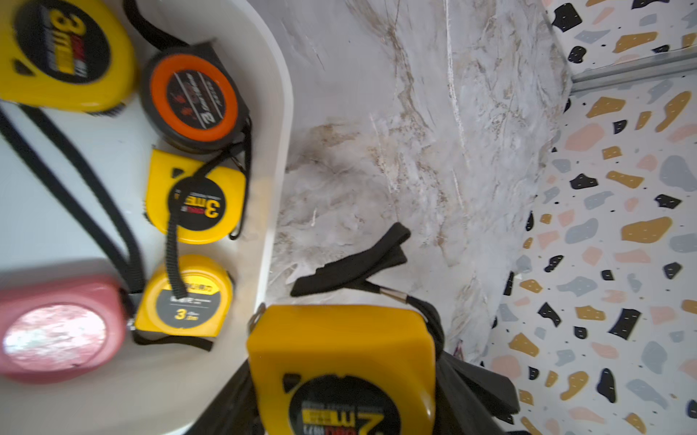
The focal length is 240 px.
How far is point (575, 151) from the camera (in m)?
0.526
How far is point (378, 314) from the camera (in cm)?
7.8
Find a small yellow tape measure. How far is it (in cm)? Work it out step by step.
Position in the image: (192, 316)
Endpoints: (180, 335), (191, 255)
Span in the image = √((191 - 180)² + (335 - 255)²) = 81 px
True span ≈ 5.5 cm
Distance = focal length · true span / span in the image = 240 · 5.5 / 81 = 16.3 cm
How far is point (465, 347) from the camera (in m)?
0.475
